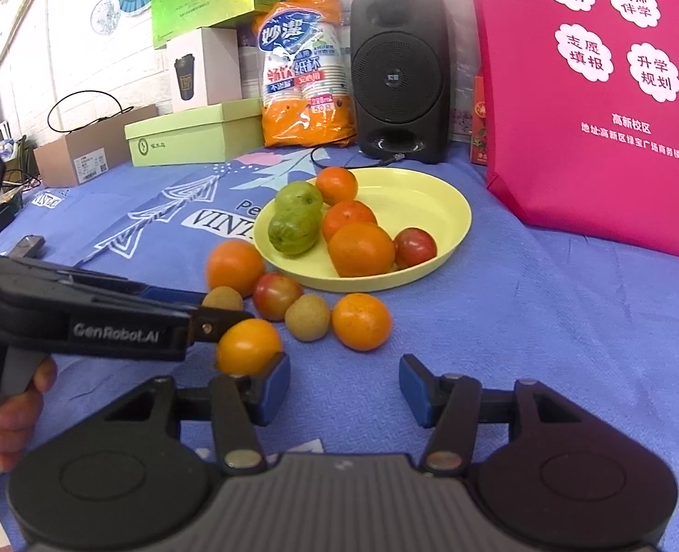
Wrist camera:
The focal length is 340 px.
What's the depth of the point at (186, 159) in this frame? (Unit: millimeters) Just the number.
514

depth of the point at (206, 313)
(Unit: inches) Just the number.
6.2

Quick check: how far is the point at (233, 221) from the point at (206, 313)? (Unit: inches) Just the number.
7.4

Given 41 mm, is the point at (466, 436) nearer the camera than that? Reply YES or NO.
NO.

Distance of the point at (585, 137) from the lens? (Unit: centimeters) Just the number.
23.4

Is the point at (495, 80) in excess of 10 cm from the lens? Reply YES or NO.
YES.

